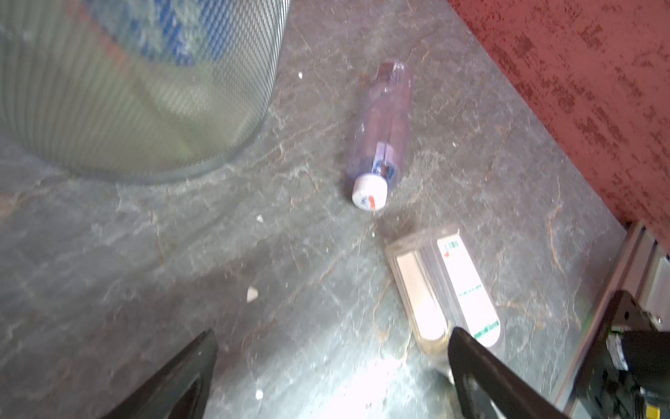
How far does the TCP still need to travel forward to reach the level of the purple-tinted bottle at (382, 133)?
approx. 172 mm

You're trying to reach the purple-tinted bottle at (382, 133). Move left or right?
right

